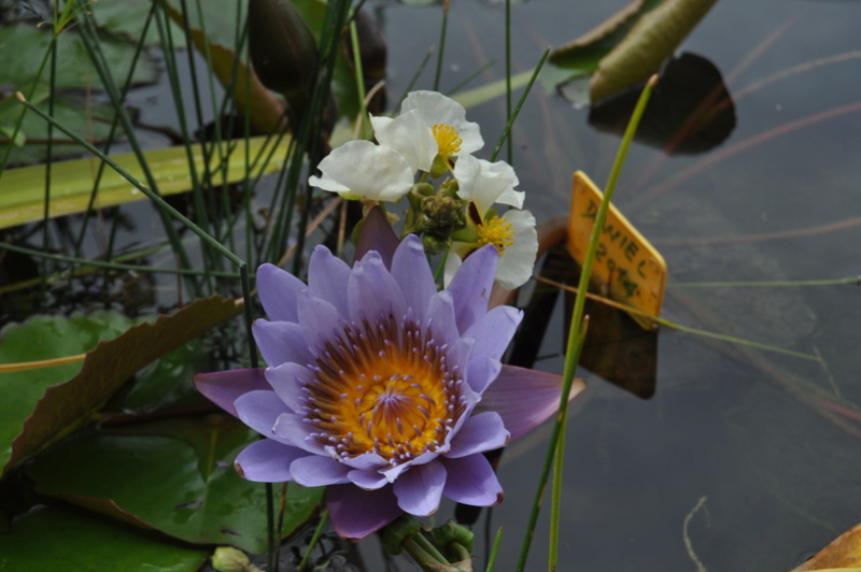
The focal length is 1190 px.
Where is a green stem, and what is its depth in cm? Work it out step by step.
Position in the image: (137, 184)
Edge pixels: (16, 94), (242, 263)
Span in the image = sqrt((242 - 16)**2 + (263 - 94)**2) = 282 px
Physical span ~ 8.7 cm
Distance = focal length * physical span / span in the image = 1190 * 8.7 / 282 = 36.7 cm
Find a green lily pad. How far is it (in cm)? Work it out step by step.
Position in the image: (171, 481)
Edge pixels: (31, 463), (318, 504)
Span in the image = sqrt((318 - 31)**2 + (504 - 463)**2) = 290 px
Physical span ~ 10.7 cm
Distance = focal length * physical span / span in the image = 1190 * 10.7 / 290 = 43.9 cm
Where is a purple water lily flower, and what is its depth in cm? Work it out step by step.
Position in the image: (382, 384)
Edge pixels: (198, 387), (579, 387)
Span in the image = 579 - 198 = 381 px
Physical span ~ 11.6 cm
Distance = focal length * physical span / span in the image = 1190 * 11.6 / 381 = 36.2 cm
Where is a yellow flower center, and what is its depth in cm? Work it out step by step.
Position in the image: (383, 392)
Edge pixels: (306, 397), (459, 388)
Span in the image = sqrt((459 - 306)**2 + (397 - 388)**2) = 153 px
Physical span ~ 4.8 cm
Distance = focal length * physical span / span in the image = 1190 * 4.8 / 153 = 37.3 cm
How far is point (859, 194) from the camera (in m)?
0.570
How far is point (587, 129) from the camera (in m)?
0.628
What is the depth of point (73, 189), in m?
0.560
